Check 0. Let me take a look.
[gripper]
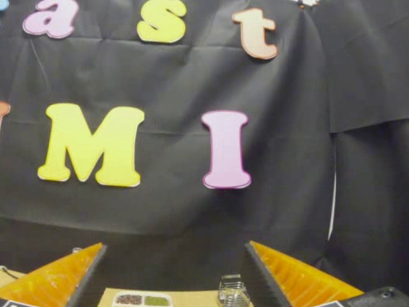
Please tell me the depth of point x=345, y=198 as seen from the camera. Estimated at 87.2cm.
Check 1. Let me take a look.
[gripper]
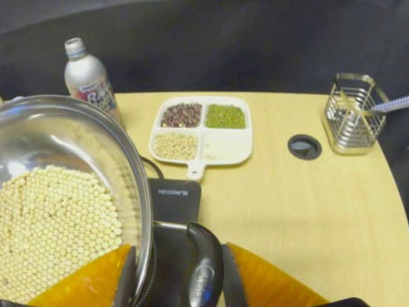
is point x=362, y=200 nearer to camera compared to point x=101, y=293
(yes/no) no
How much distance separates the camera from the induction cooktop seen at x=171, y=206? The depth is 28.8cm.
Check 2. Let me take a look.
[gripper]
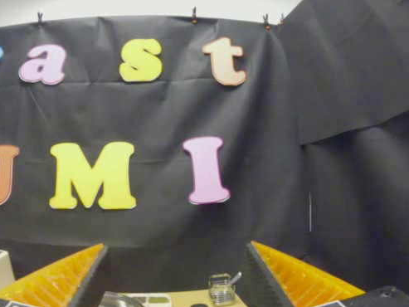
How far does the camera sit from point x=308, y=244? I'd say 104.8cm.
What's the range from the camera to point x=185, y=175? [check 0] 89.3cm, roughly.
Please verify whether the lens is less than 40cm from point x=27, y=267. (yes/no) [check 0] no
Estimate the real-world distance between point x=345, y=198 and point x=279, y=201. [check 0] It comes to 25.2cm.
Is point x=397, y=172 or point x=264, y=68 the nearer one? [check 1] Point x=264, y=68 is in front.
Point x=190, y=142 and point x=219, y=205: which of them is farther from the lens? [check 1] It's point x=190, y=142.
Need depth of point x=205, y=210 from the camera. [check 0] 88.8cm.
